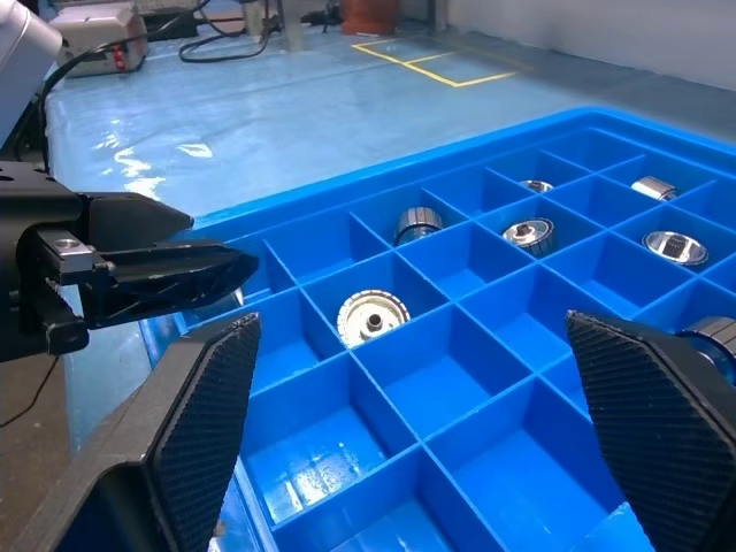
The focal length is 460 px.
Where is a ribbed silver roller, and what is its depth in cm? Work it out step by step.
Position in the image: (420, 221)
Opposite edges: (397, 230), (439, 214)
Size in the image = sqrt((439 - 397)^2 + (230 - 214)^2) = 45 px
Actual size ≈ 2.8 cm
Depth = focal length * actual size / size in the image = 460 * 2.8 / 45 = 28.6 cm
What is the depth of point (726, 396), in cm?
6.5
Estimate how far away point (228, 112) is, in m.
0.613
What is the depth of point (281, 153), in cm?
50.7
